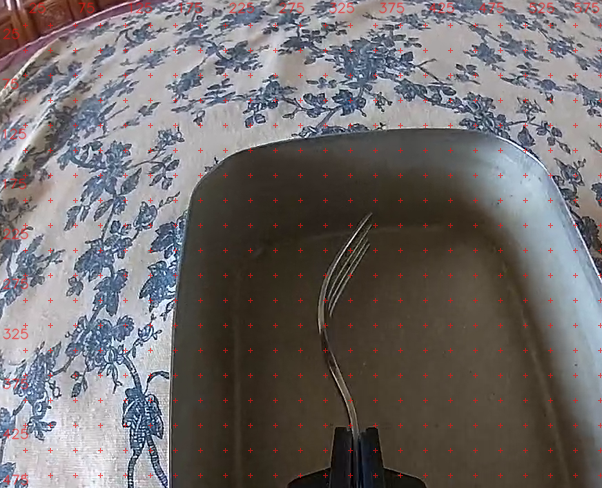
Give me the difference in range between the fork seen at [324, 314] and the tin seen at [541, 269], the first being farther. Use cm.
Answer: 2.5 cm
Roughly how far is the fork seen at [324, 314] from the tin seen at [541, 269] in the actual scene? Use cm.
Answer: 8.5 cm
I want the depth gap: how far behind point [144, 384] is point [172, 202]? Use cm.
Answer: 6.3 cm
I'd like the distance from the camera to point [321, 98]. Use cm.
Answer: 26.0 cm
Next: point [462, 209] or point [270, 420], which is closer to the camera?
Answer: point [270, 420]
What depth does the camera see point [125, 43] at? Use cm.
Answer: 40.5 cm
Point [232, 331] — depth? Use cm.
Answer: 15.8 cm
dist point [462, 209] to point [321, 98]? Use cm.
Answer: 13.1 cm
